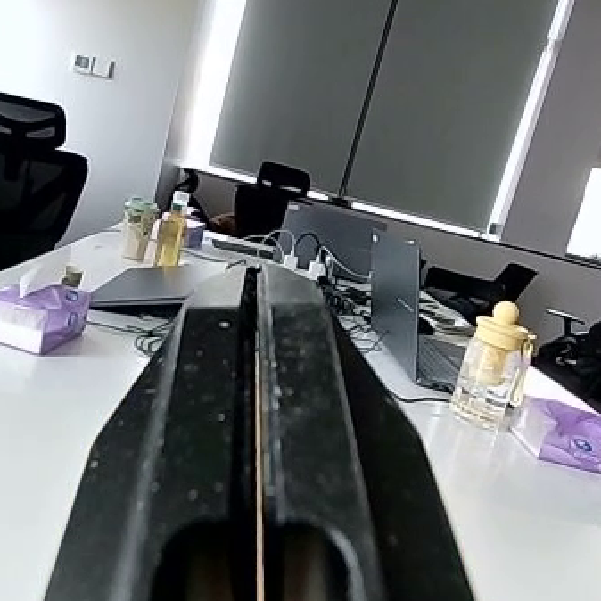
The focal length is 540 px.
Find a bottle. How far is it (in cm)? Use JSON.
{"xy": [498, 354], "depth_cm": 78.7}
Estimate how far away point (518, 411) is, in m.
0.816
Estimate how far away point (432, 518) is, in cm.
5.4
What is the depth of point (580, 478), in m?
0.710
